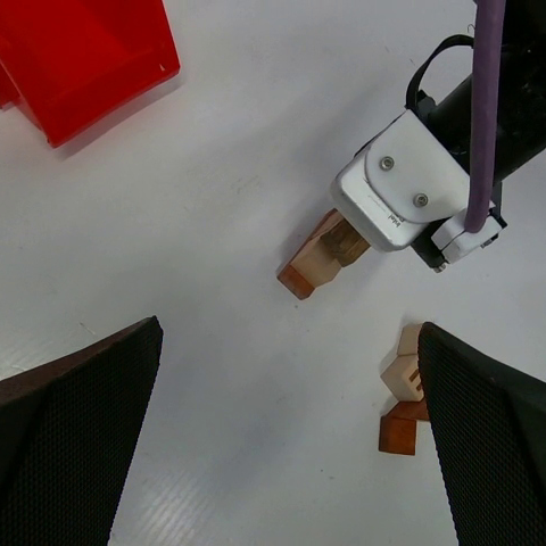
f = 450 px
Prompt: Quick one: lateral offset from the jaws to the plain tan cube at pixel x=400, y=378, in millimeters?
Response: The left-right offset of the plain tan cube at pixel x=400, y=378 with respect to the end effector is 87 millimeters right.

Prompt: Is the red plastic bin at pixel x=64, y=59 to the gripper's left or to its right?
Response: Relative to the gripper, the red plastic bin at pixel x=64, y=59 is on the left.

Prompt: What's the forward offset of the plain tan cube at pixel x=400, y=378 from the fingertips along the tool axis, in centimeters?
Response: Only counting the approach direction, the plain tan cube at pixel x=400, y=378 is forward of the fingertip plane by 10 centimeters.

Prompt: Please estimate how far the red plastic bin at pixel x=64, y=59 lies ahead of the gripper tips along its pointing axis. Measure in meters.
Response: Ignoring sideways offset, the red plastic bin at pixel x=64, y=59 is ahead of the fingertips along the gripper's pointing direction by 0.26 meters.

